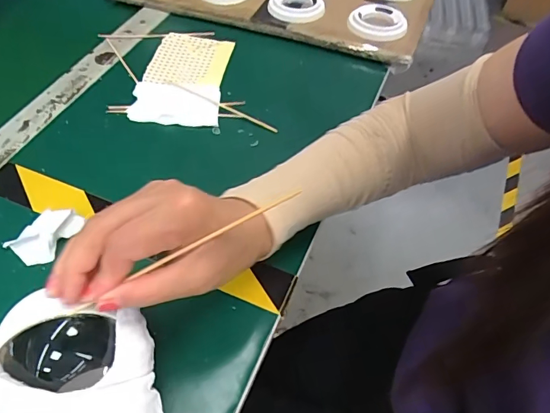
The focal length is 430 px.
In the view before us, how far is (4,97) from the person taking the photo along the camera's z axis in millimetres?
1116

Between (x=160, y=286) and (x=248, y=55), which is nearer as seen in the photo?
(x=160, y=286)

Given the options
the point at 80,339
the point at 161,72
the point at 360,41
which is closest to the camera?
the point at 80,339

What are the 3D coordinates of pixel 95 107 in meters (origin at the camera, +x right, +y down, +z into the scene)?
(-0.194, -0.106, 0.460)

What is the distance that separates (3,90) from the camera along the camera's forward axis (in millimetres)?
1086

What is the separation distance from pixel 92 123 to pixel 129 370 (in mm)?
301

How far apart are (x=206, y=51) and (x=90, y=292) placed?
0.413 metres

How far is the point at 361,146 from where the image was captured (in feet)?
1.152

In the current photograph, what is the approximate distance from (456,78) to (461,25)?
2499mm

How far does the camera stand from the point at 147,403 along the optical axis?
0.743ft

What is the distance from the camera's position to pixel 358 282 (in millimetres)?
1278

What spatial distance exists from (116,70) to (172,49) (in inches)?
3.04

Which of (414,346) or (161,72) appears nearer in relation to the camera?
(414,346)

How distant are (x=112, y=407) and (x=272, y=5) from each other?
542 mm

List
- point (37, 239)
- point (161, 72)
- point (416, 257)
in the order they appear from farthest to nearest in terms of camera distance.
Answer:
point (416, 257), point (161, 72), point (37, 239)

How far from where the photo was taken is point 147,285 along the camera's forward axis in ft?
0.743

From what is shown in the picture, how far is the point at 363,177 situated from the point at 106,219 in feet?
0.671

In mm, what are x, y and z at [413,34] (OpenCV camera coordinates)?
(167, -209, 577)

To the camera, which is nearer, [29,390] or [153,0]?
[29,390]

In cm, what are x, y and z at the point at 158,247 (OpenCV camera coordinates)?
(-6.1, 2.1, 22.0)

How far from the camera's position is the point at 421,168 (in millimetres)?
383

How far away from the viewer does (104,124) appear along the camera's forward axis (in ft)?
1.472

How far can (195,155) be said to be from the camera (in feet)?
1.472
